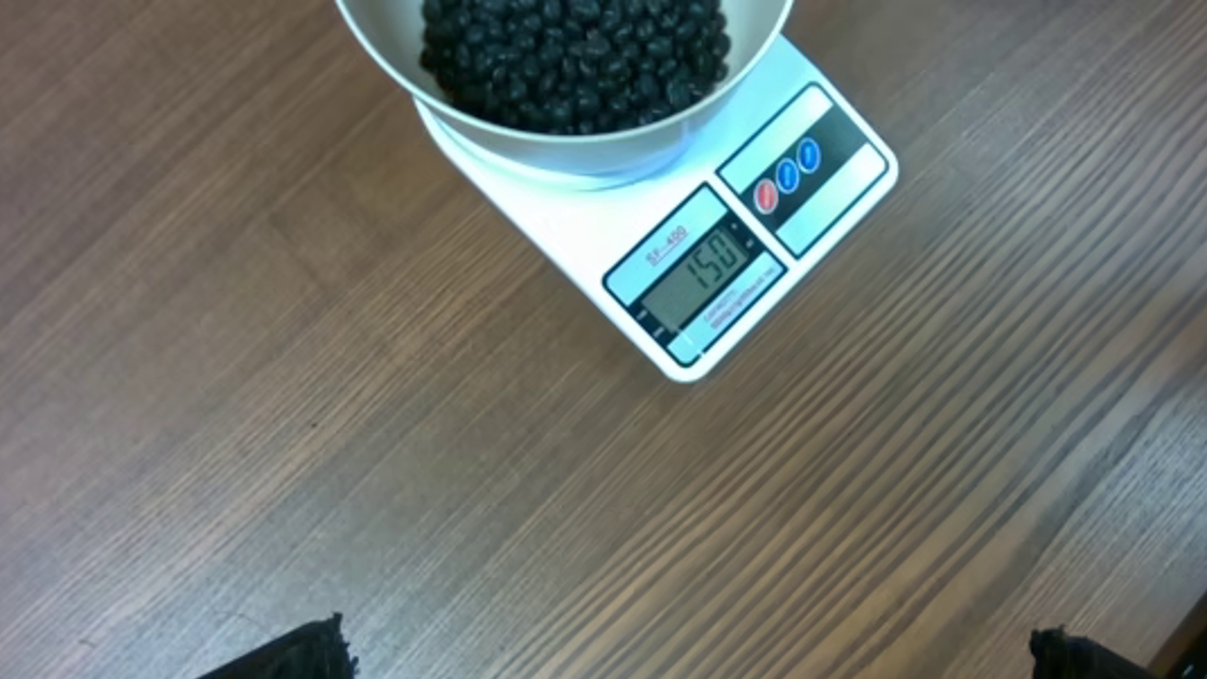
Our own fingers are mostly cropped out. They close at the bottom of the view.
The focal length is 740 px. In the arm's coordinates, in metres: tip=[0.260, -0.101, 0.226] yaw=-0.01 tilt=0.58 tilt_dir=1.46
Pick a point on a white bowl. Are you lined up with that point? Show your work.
White bowl: pixel (619, 154)
Where the gripper would land: (673, 545)
Offset right in the image ≈ -0.022 m
Offset up in the image ≈ 0.147 m
Image right, in the arm's axes = (cos(yaw), sin(yaw)) = (cos(-0.01), sin(-0.01)) = (1.000, -0.010)
Image up, in the arm's axes = (-sin(yaw), cos(yaw)) = (0.010, 1.000)
Move = offset right * image right + offset up * image up = -0.022 * (1.000, -0.010) + 0.147 * (0.010, 1.000) = (-0.021, 0.147) m
Target = tip + move = (0.260, -0.101) + (-0.021, 0.147) = (0.239, 0.046) m
Length of the move = sqrt((-0.021)^2 + 0.147^2) = 0.148 m
Lined up (within 0.02 m)? 0.148 >= 0.02, so no
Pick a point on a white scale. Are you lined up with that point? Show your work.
White scale: pixel (689, 247)
Where the gripper would land: (673, 545)
Offset right in the image ≈ 0.006 m
Offset up in the image ≈ 0.132 m
Image right, in the arm's axes = (cos(yaw), sin(yaw)) = (cos(-0.01), sin(-0.01)) = (1.000, -0.010)
Image up, in the arm's axes = (-sin(yaw), cos(yaw)) = (0.010, 1.000)
Move = offset right * image right + offset up * image up = 0.006 * (1.000, -0.010) + 0.132 * (0.010, 1.000) = (0.007, 0.132) m
Target = tip + move = (0.260, -0.101) + (0.007, 0.132) = (0.267, 0.031) m
Length of the move = sqrt(0.007^2 + 0.132^2) = 0.132 m
Lined up (within 0.02 m)? 0.132 >= 0.02, so no
